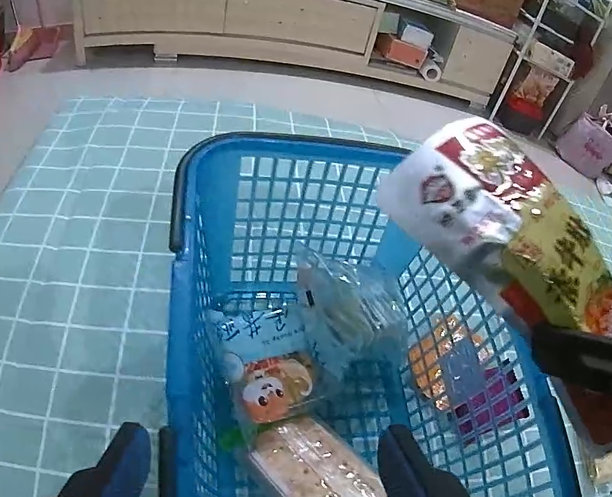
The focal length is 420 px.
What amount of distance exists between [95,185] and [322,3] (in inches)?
50.18

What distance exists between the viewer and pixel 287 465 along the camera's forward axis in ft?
0.70

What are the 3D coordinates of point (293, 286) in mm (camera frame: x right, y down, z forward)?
(-9, 28, 316)

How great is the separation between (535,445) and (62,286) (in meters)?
0.33

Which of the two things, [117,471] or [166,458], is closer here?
[117,471]

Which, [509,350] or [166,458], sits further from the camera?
[509,350]

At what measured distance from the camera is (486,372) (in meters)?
0.21

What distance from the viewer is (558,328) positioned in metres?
0.12

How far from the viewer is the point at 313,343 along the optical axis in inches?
9.79

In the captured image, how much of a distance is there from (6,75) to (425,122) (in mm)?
1638

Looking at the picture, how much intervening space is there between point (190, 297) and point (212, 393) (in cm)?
10.0

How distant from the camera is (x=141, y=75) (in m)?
1.33

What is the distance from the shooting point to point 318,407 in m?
0.26

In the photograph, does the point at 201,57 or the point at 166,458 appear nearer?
the point at 166,458

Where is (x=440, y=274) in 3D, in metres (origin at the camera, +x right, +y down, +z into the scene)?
(0.090, 0.015, 0.272)

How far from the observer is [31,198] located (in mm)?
334

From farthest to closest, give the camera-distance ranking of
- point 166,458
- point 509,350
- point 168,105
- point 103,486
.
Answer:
point 168,105
point 509,350
point 166,458
point 103,486

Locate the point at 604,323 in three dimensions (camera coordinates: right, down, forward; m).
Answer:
(0.110, 0.022, 0.123)

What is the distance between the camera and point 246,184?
0.26m

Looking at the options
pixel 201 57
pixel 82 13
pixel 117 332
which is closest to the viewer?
pixel 117 332

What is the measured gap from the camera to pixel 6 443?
0.20 metres

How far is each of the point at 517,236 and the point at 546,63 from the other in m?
1.74

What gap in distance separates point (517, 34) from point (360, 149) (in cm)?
163.2
